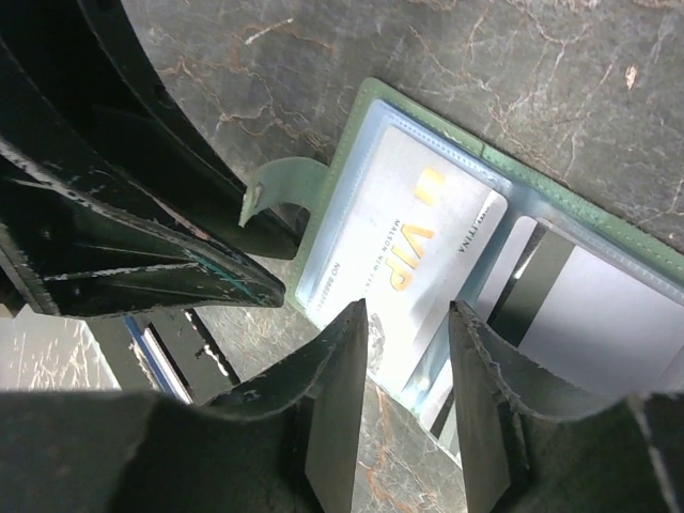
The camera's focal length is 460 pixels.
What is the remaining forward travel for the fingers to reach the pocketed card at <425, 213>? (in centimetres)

approximately 2.9 cm

